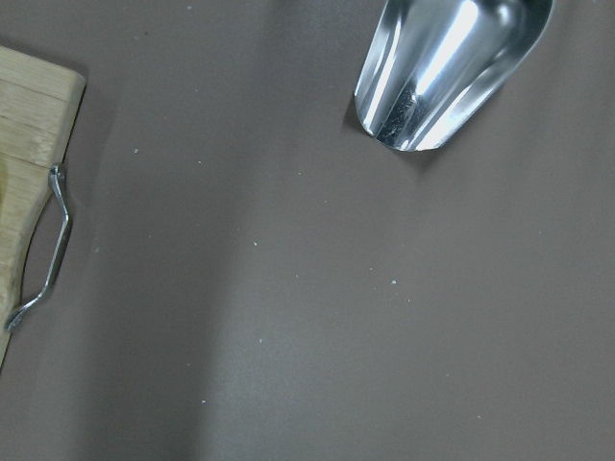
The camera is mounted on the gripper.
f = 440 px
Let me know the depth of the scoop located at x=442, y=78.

It's 29.4 centimeters away.

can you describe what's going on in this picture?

a shiny metal scoop-like object lies near the top of a plain grey-brown surface, cut off by the edge of the photo. on the left there's part of a pale wooden object with a bent metal wire at its edge. the rest of the surface is mostly bare, with a few small light specks.

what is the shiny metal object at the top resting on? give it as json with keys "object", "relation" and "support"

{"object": "shiny metal object", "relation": "on", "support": "grey-brown surface"}

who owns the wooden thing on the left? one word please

unknown

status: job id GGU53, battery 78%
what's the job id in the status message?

the job id is GGU53.

